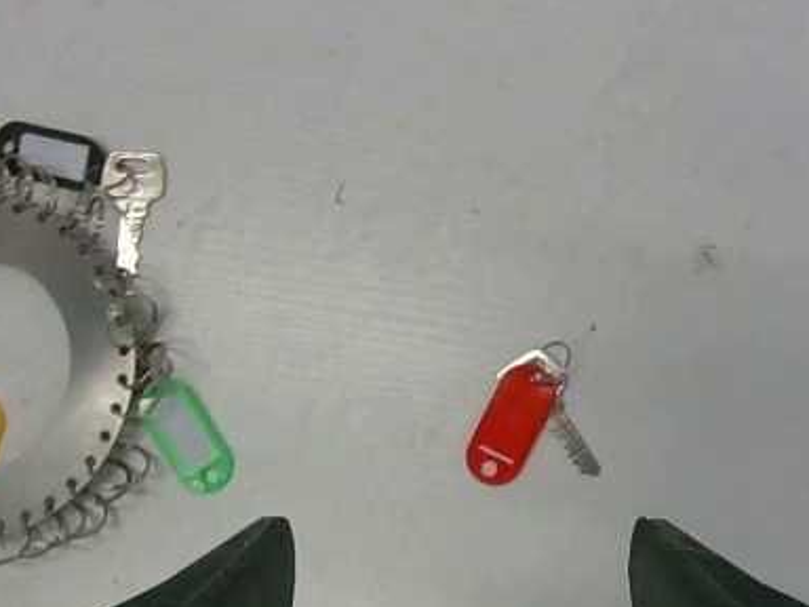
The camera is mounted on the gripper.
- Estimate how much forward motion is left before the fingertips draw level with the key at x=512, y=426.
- 122 mm
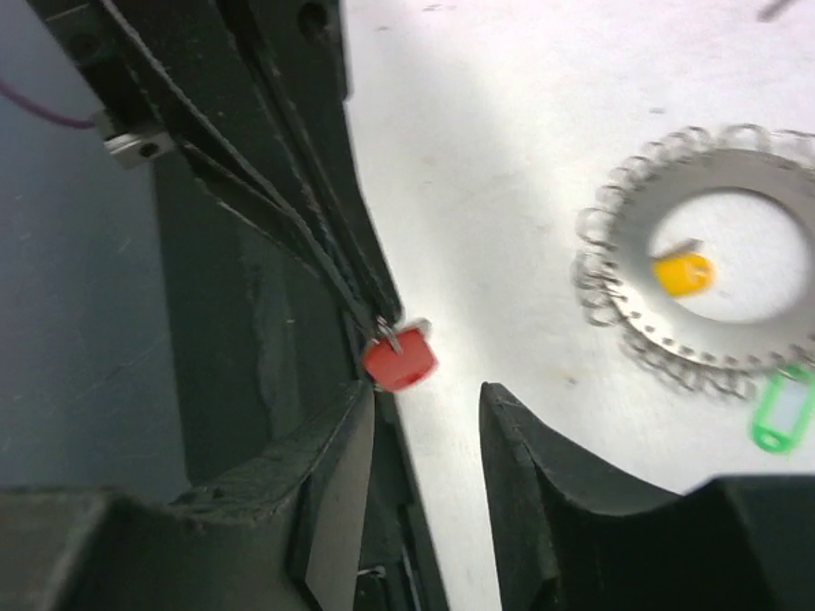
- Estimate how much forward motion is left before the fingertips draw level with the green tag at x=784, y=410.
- 67 mm
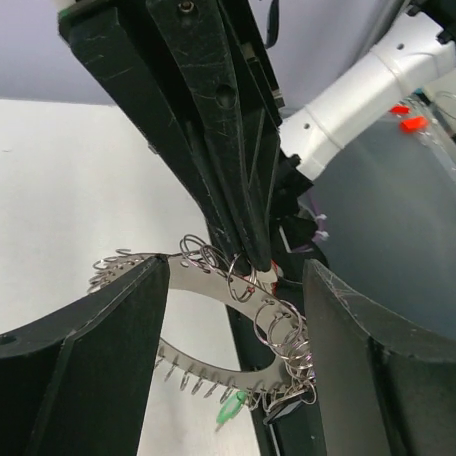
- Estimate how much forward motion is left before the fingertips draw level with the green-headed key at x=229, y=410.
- 21 mm
